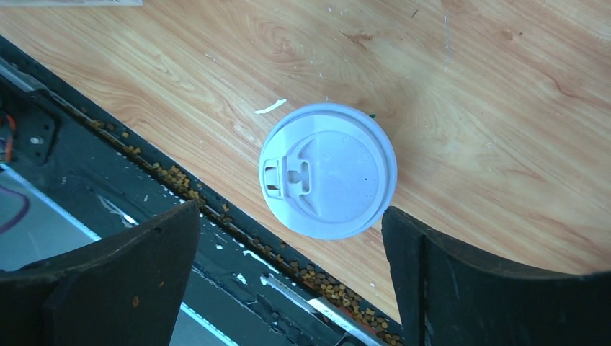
| the white lid width (real) (mm) | 85 |
| camera range to the white lid (mm) | 186 |
